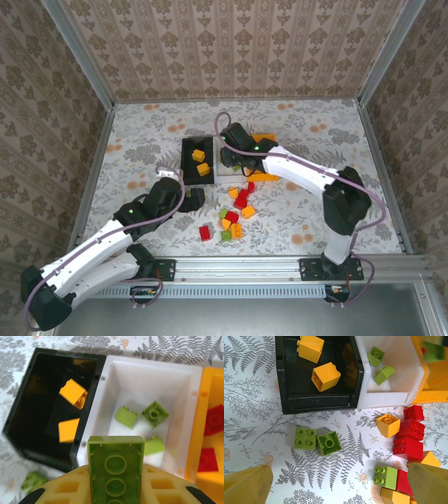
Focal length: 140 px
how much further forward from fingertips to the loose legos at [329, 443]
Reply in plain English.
I'd say 4.3 in.

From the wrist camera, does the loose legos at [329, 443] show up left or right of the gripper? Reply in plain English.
Hmm, left.

